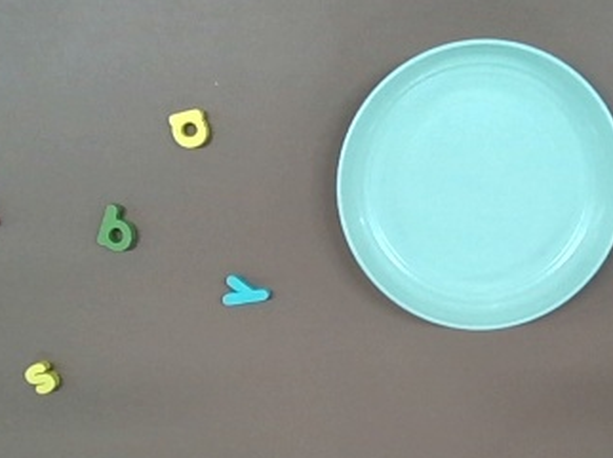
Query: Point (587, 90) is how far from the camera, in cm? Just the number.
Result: 48.0
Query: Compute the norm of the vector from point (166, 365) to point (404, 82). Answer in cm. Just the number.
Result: 28.5
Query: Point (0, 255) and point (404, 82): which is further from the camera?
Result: point (0, 255)
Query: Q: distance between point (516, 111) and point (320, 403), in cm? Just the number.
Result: 26.7
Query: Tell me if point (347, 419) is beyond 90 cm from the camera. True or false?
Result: False.
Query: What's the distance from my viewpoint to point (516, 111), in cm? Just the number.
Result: 50.7
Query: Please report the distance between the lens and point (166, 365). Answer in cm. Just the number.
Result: 59.3
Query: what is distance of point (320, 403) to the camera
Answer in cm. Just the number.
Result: 57.6
